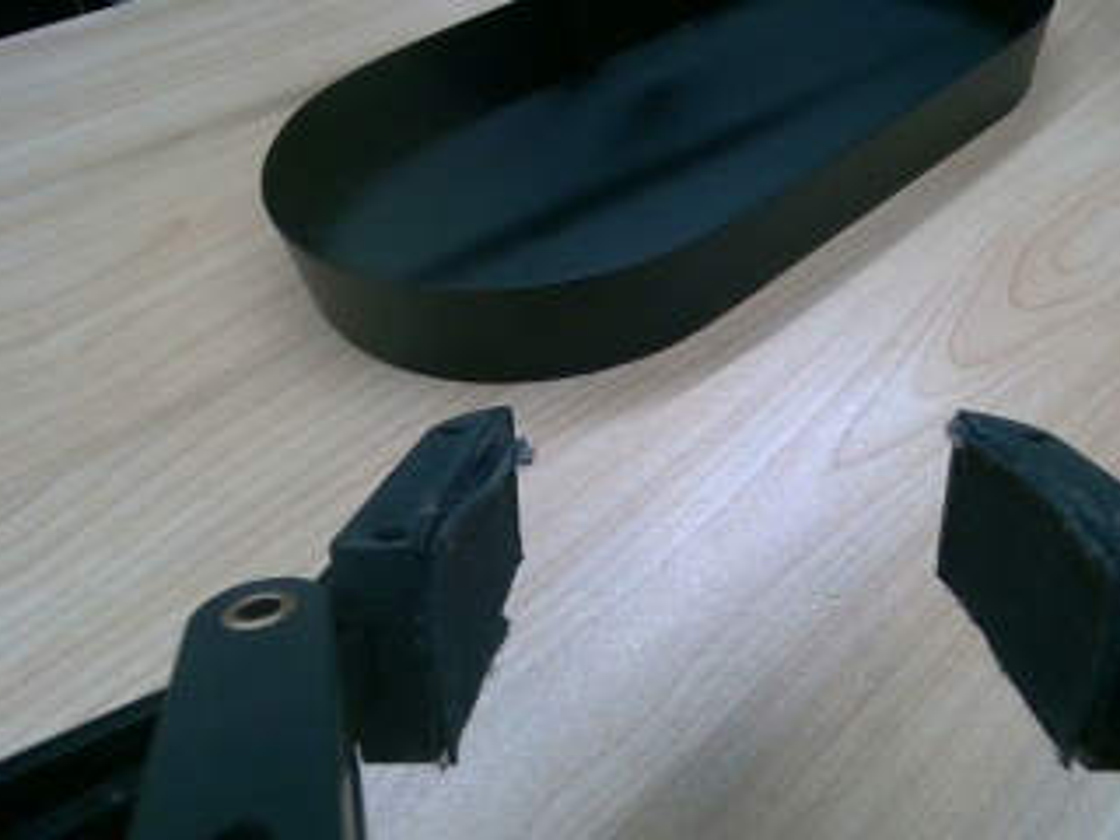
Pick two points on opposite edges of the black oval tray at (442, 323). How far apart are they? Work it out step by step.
Physical size ≈ 18.6 cm
Edges: (264, 190), (897, 190)
Size in pixels = 897 - 264 = 633 px
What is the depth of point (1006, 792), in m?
0.126
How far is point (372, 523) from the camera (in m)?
0.072
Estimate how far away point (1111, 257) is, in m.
0.213
